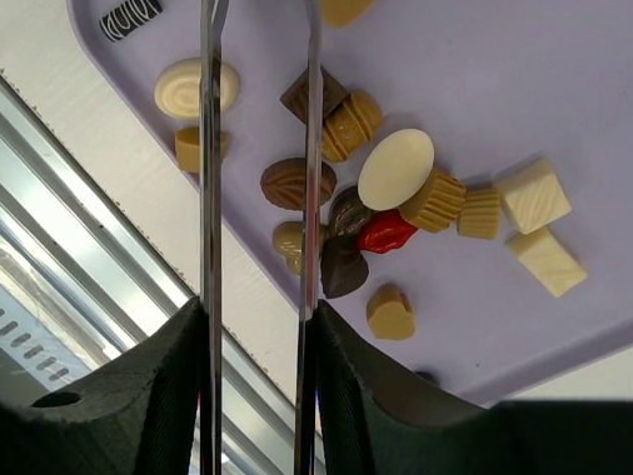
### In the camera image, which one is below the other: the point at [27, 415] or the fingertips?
the point at [27, 415]

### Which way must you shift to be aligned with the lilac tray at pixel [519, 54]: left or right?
right

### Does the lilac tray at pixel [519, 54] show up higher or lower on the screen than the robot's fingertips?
higher

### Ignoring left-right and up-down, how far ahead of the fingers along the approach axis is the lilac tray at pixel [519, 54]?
114 mm

